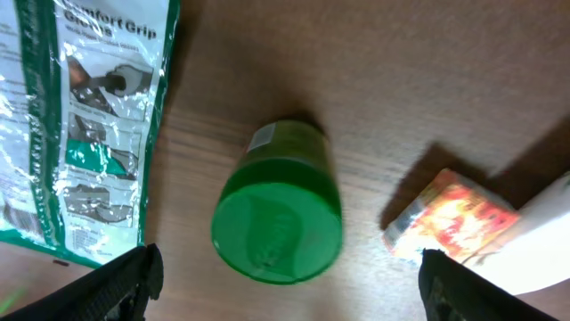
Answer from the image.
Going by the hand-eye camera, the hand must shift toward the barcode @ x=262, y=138 up.
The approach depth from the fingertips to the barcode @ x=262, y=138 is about 89 mm.
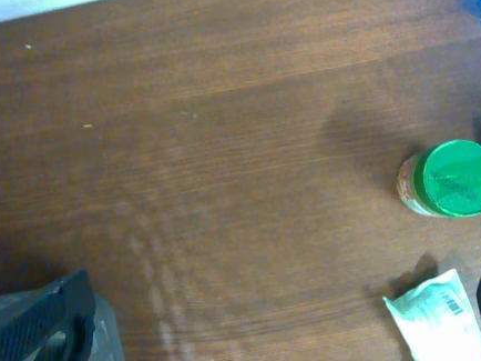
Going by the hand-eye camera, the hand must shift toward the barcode down.
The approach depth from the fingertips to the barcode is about 179 mm.
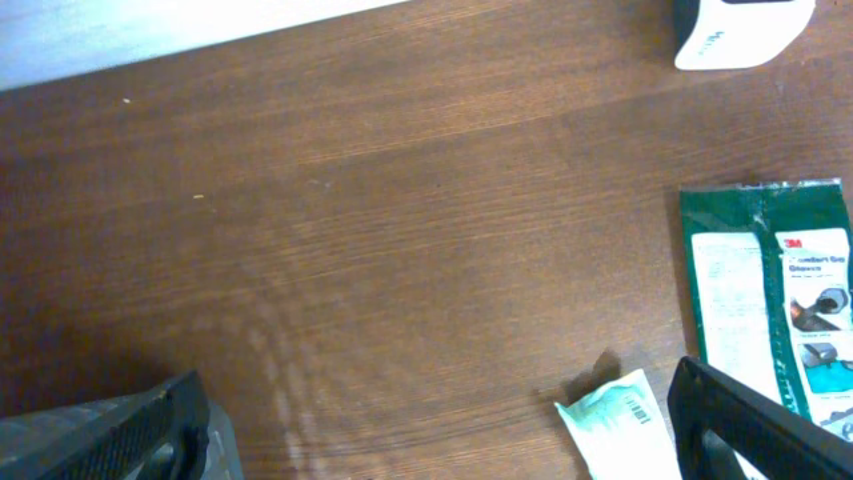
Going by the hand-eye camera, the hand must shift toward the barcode down.
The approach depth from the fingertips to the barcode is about 180 mm.
